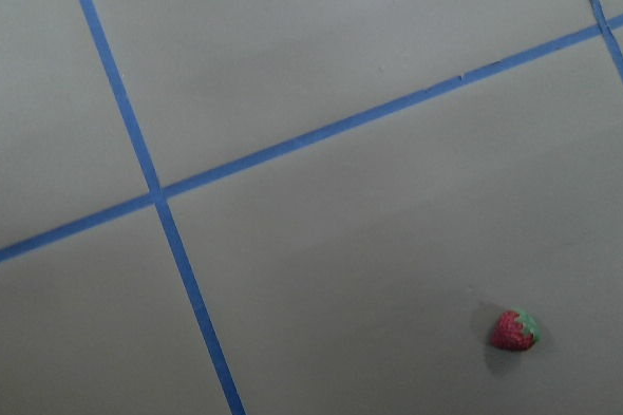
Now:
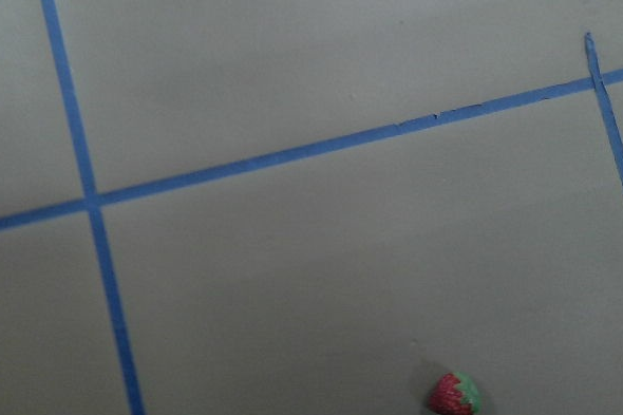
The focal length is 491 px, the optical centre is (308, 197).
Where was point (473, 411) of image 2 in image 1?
[535, 340]
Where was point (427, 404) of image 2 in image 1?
[490, 342]
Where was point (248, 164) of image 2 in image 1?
[296, 143]
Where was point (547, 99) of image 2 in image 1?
[560, 49]
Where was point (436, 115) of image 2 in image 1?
[461, 76]
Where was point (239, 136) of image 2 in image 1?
[283, 119]
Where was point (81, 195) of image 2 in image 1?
[147, 191]
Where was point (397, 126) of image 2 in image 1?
[427, 91]
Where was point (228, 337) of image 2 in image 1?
[299, 304]
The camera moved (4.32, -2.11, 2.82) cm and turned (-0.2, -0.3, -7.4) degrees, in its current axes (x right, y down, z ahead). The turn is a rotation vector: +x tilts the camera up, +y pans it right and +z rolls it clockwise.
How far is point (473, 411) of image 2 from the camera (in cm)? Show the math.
In image 1: (535, 340)
Lens distortion: small
Corrected for the turn = (535, 340) rotated by (0.2, 0.3, 7.4) degrees = (518, 367)
Shift in x = 518 − 473 = 45 px
Pixels from centre = 518 − 308 = 210 px
Depth = (focal length × move right − pixels from centre × move ahead) ÷ shift = (491 × 4.32 − 210 × 2.82) ÷ 45 = (2121.12 − 592.2) ÷ 45 = 1528.92 ÷ 45 = 34.0 cm
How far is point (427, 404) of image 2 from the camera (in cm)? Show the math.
In image 1: (490, 342)
Lens distortion: small
Corrected for the turn = (490, 342) rotated by (0.2, 0.3, 7.4) degrees = (473, 363)
Shift in x = 473 − 427 = 46 px
Pixels from centre = 473 − 308 = 165 px
Depth = (focal length × move right − pixels from centre × move ahead) ÷ shift = (491 × 4.32 − 165 × 2.82) ÷ 46 = (2121.12 − 465.3) ÷ 46 = 1655.82 ÷ 46 = 36.0 cm
